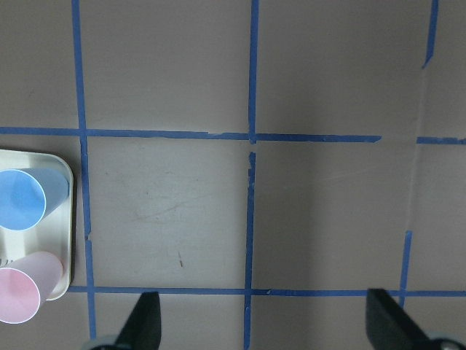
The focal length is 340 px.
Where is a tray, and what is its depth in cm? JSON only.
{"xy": [51, 236], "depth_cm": 50.0}
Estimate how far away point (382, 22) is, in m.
0.46
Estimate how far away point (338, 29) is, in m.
0.46
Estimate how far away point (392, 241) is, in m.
0.52
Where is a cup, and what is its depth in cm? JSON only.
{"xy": [18, 304], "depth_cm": 46.1}
